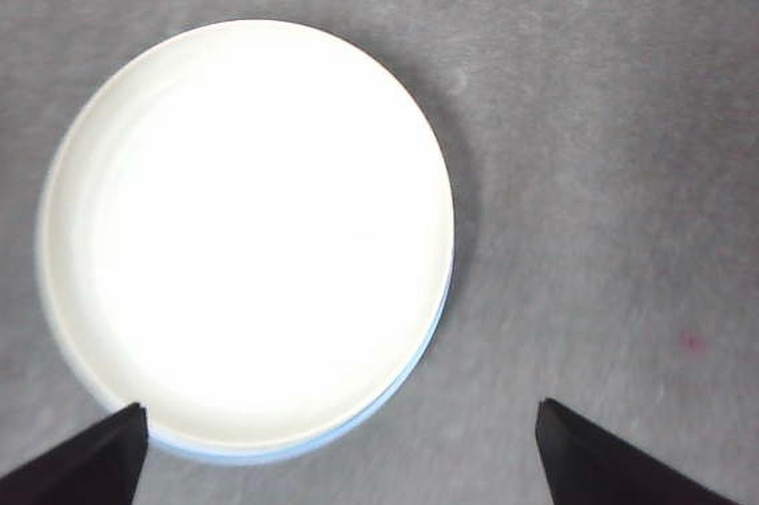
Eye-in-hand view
Robot, is the white plate at pixel (246, 223) under 10 in from your finger tips?
yes
